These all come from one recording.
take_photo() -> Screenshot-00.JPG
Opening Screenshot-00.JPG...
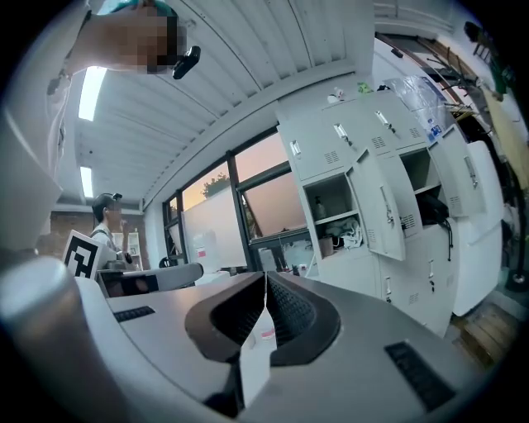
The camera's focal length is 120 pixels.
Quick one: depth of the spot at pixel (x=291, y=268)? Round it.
5 ft.
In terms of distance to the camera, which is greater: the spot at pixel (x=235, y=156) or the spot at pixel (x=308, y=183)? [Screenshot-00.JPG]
The spot at pixel (x=235, y=156).
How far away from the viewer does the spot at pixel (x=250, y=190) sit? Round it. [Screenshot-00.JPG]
6 ft.
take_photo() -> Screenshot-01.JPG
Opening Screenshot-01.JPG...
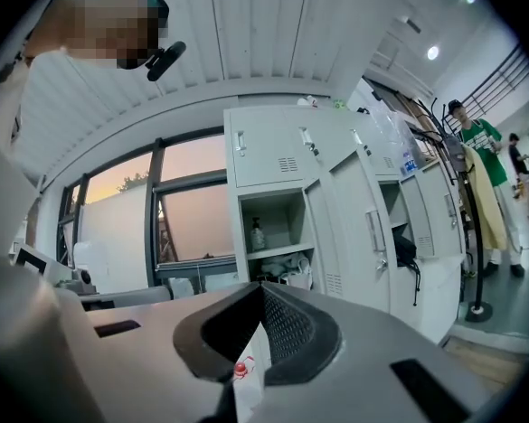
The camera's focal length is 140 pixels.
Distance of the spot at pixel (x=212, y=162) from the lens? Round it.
5 ft.
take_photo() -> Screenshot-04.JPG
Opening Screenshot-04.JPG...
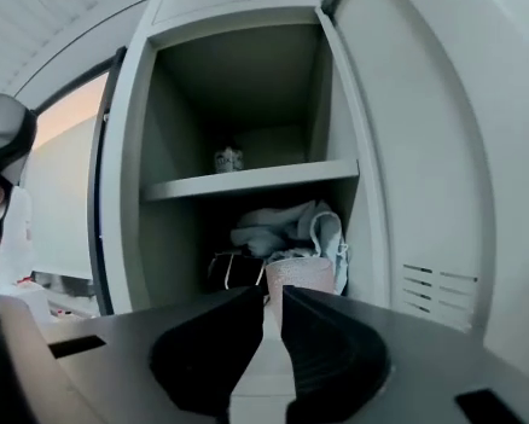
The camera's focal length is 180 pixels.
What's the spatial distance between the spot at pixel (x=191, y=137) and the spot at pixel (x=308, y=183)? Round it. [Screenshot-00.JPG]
7 ft.
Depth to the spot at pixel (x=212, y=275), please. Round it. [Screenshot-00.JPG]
4 ft.
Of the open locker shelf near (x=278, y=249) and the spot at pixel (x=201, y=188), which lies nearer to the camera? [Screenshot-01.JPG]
The open locker shelf near (x=278, y=249).
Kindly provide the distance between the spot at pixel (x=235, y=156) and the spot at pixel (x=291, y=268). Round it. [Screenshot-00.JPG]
6 ft.
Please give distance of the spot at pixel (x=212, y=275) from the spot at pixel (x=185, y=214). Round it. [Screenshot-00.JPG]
6 ft.
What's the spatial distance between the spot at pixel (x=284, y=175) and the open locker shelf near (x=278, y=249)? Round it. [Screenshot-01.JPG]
1 ft.
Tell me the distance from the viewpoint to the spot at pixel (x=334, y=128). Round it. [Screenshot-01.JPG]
2 ft.
